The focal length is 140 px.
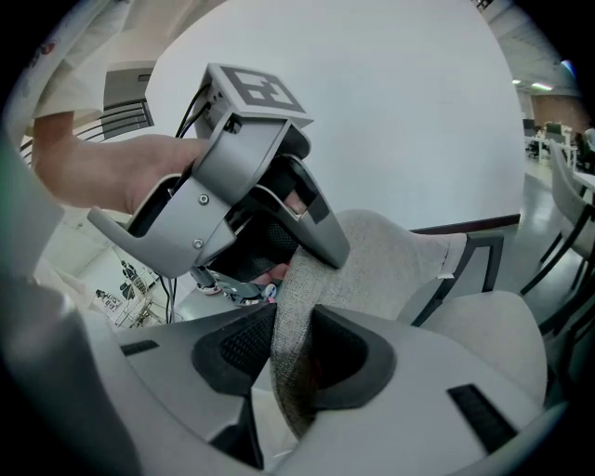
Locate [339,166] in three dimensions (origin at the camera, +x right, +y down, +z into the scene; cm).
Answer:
(30.1, -49.3, 90.7)

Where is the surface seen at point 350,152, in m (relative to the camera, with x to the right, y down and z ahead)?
(0.355, -0.570, 0.826)

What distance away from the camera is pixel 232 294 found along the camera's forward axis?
1121 mm

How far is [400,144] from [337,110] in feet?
1.489

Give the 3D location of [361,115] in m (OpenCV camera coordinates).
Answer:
(0.397, -0.751, 0.665)

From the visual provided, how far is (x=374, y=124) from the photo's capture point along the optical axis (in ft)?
2.199

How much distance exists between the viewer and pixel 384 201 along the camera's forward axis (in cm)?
94.1

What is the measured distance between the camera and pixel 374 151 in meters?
0.770

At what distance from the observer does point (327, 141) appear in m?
0.832

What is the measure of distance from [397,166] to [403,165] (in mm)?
40

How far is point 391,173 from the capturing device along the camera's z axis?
0.807 m

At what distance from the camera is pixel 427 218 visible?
2.832ft

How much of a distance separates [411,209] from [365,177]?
441 mm

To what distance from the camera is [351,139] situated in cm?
77.5

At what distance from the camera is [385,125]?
2.141 feet

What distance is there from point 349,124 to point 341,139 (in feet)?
0.373
